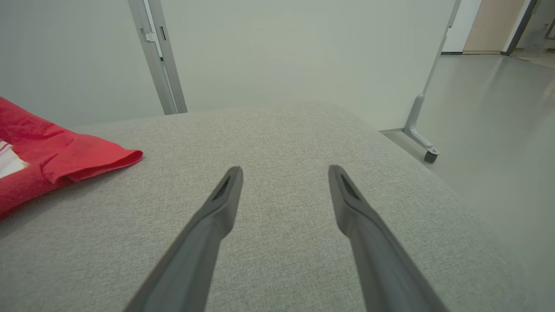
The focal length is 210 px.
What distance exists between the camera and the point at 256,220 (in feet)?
0.722

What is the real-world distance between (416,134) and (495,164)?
38.0 centimetres

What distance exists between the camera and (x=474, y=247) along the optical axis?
21.3 centimetres

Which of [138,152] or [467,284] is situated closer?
[467,284]

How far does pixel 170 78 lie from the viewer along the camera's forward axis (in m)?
0.670

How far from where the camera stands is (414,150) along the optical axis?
102.7 cm

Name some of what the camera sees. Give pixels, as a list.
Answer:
- garment [52,160]

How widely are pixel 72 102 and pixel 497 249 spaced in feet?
3.253

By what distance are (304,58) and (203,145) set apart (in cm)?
55.6

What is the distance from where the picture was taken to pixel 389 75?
2.791 ft

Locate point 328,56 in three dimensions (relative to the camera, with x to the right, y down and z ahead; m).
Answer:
(0.186, -0.347, 0.750)

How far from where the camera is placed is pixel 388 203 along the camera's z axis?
24.9cm

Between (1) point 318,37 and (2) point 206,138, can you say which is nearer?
(2) point 206,138

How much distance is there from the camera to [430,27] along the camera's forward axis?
771mm

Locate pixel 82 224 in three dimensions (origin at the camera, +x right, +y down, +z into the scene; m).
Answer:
(-0.195, 0.071, 0.206)

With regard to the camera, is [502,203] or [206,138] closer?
[206,138]

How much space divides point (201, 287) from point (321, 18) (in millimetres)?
793

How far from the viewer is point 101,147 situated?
0.850ft
